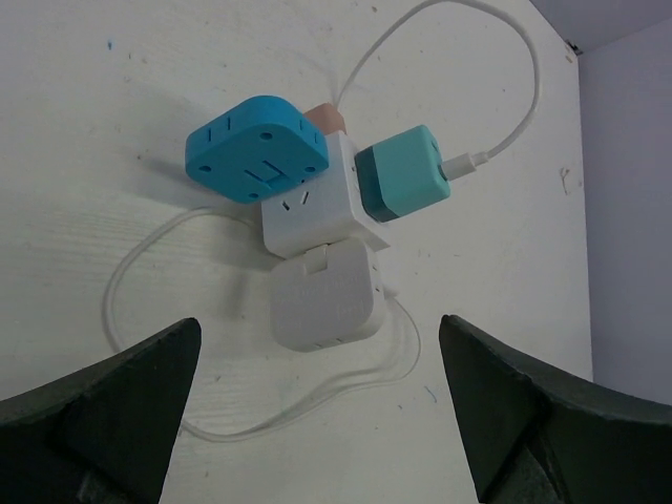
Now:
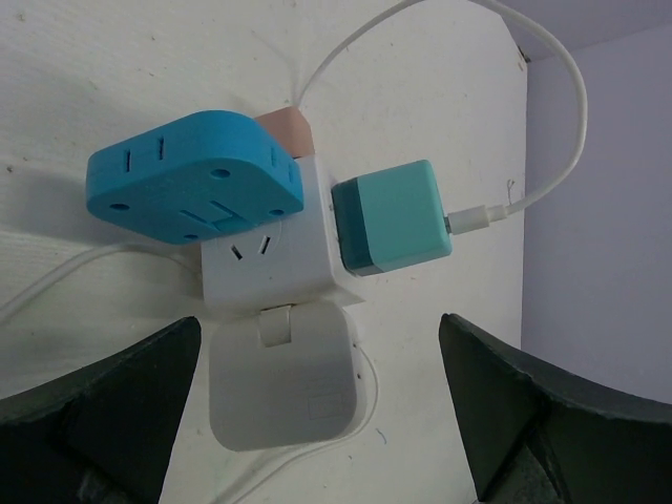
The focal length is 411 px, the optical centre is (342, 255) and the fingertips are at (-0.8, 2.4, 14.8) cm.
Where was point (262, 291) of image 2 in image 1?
[304, 232]
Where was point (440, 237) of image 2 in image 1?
[434, 180]
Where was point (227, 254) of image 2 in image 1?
[279, 208]
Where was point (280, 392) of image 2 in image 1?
[319, 304]
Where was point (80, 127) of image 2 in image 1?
[179, 129]
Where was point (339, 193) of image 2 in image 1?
[360, 158]
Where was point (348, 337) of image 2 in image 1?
[367, 261]
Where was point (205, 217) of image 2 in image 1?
[261, 176]
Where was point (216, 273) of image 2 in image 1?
[272, 222]
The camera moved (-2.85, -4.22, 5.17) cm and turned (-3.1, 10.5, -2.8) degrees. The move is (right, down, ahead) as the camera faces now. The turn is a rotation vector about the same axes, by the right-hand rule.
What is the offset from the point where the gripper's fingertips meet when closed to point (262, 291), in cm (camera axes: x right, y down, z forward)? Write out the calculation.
In image 1: (304, 232)
Lens distortion: small
With the camera's turn undone = (304, 232) rotated by (3.1, -10.5, 2.8) degrees = (227, 205)
Disparity in y = 205 - 291 = -86 px
Pixels from centre = 205 - 255 = -50 px
Depth = (focal length * move down - pixels from centre * move ahead) / disparity = (411 * (-4.22) - (-50) * 5.17) / (-86) = (-1734.42 - (-258.5)) / (-86) = -1475.92 / (-86) = 17.2 cm
Right of the camera = (x - centre x) * depth / focal length = (262 - 342) * 17.2 / 411 = -3.3 cm
Down from the camera = (y - centre y) * depth / focal length = (291 - 255) * 17.2 / 411 = 1.5 cm
From the fingertips = (right, down, depth) - fingertips = (-3.3, 1.5, 17.2) - (-0.8, 2.4, 14.8) = (-2.5, -0.9, 2.4) cm
Is that point where the fingertips would close? no
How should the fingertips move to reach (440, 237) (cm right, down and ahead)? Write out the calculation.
In image 1: (434, 180)
Lens distortion: small
With the camera's turn undone = (434, 180) rotated by (3.1, -10.5, 2.8) degrees = (362, 162)
Disparity in x = 362 - 440 = -78 px
Pixels from centre = 362 - 342 = 20 px
Depth = (focal length * move right - pixels from centre * move ahead) / disparity = (411 * (-2.85) - 20 * 5.17) / (-78) = (-1171.35 - 103.4) / (-78) = -1274.75 / (-78) = 16.3 cm
Right of the camera = (x - centre x) * depth / focal length = (440 - 342) * 16.3 / 411 = 3.9 cm
Down from the camera = (y - centre y) * depth / focal length = (237 - 255) * 16.3 / 411 = -0.7 cm
From the fingertips = (right, down, depth) - fingertips = (3.9, -0.7, 16.3) - (-0.8, 2.4, 14.8) = (4.7, -3.1, 1.5) cm
Is that point where the fingertips would close? no
